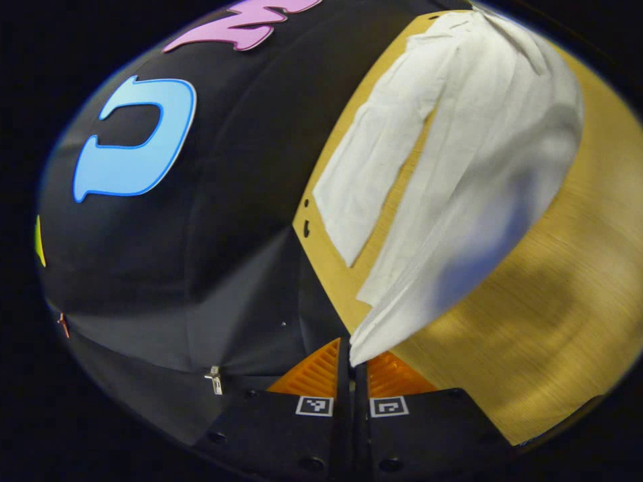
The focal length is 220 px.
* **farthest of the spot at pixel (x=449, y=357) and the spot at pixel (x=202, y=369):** the spot at pixel (x=202, y=369)
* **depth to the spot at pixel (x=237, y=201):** 510 mm
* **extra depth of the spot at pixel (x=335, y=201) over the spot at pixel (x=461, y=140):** 231 mm
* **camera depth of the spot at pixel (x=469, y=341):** 155 mm
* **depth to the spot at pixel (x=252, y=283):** 612 mm
